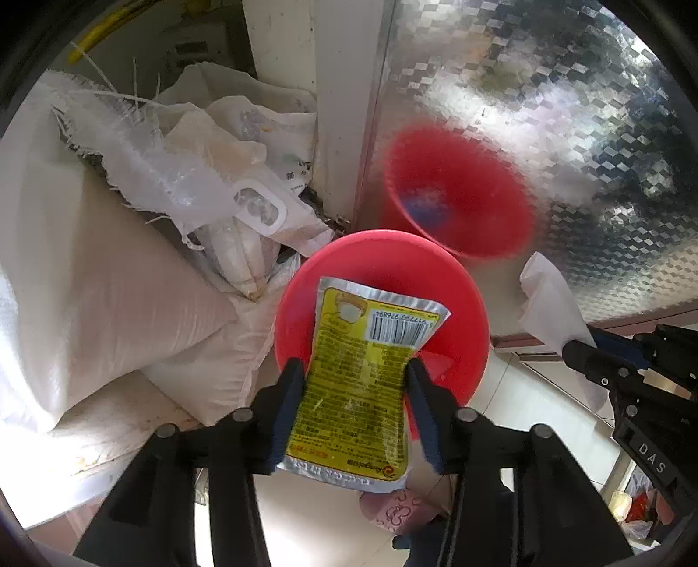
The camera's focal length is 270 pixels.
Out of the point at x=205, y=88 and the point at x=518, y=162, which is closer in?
the point at x=518, y=162
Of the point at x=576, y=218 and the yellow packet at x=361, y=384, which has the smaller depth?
the yellow packet at x=361, y=384
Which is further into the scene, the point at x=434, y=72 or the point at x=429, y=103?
the point at x=429, y=103
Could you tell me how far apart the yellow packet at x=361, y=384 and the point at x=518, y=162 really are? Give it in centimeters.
16.0 centimetres
